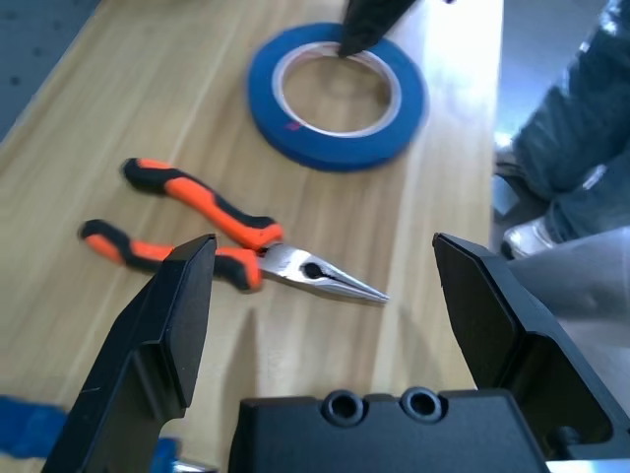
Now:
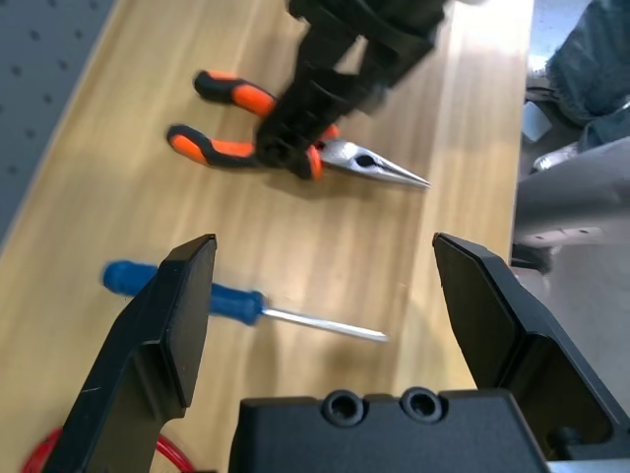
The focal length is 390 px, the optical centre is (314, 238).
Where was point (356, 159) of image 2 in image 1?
[302, 267]
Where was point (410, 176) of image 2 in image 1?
[366, 289]
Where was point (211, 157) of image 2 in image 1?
[132, 260]
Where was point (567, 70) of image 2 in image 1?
[532, 148]
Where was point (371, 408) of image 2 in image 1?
on the gripper
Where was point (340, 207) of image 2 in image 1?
[282, 326]
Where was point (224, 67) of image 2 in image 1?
[161, 155]
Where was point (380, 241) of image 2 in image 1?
[328, 372]
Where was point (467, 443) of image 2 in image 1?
on the gripper
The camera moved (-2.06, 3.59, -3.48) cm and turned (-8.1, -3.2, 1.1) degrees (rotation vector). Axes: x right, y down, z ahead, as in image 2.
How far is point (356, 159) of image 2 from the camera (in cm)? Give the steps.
Match in image 1: (302, 267)
Lens distortion: small
With the camera's turn undone = (302, 267) rotated by (8.1, 3.2, -1.1) degrees = (324, 212)
Shift in y = 212 − 159 = 53 px
Pixels from centre = 212 − 238 = -26 px
Depth = (focal length × move down − pixels from centre × move ahead) ÷ shift = (390 × 3.59 − (-26) × (-3.48)) ÷ 53 = (1400.1 − 90.48) ÷ 53 = 1309.62 ÷ 53 = 24.7 cm
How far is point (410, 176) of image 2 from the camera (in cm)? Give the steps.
Match in image 1: (366, 289)
Lens distortion: small
With the camera's turn undone = (366, 289) rotated by (8.1, 3.2, -1.1) degrees = (388, 233)
Shift in y = 233 − 176 = 57 px
Pixels from centre = 233 − 238 = -5 px
Depth = (focal length × move down − pixels from centre × move ahead) ÷ shift = (390 × 3.59 − (-5) × (-3.48)) ÷ 57 = (1400.1 − 17.4) ÷ 57 = 1382.7 ÷ 57 = 24.3 cm
